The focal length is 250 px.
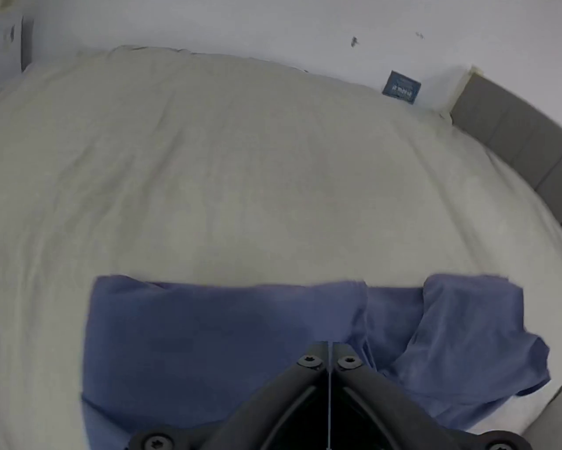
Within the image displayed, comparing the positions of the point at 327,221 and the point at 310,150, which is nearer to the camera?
the point at 327,221

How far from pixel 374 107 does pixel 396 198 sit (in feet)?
1.540

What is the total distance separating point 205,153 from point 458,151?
72.0cm

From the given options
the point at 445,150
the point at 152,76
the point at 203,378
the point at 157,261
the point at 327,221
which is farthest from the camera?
the point at 445,150

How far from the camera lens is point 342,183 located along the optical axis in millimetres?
345

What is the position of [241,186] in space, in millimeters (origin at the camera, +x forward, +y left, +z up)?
(293, 47, 45)

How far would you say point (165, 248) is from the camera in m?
0.217

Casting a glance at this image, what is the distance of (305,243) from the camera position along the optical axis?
25.8 centimetres

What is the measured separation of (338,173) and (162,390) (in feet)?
1.105

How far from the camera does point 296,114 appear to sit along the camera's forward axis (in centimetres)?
48.1

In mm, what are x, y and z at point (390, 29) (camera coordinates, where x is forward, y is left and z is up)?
(786, -414, 853)

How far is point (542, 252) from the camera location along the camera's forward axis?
36.3 cm

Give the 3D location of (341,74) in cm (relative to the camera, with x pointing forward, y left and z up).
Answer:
(95.6, -23.7, 67.1)

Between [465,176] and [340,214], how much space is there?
1.449 feet

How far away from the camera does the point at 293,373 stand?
7.9 cm

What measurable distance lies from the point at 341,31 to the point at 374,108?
0.472 meters

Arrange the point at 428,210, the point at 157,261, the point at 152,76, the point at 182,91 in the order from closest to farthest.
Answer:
the point at 157,261 < the point at 428,210 < the point at 182,91 < the point at 152,76

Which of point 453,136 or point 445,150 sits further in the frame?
point 453,136

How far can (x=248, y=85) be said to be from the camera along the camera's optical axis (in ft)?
1.845

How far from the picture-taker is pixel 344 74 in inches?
37.70

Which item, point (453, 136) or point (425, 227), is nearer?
point (425, 227)

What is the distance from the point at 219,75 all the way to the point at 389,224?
57.6cm

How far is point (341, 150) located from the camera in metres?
0.411
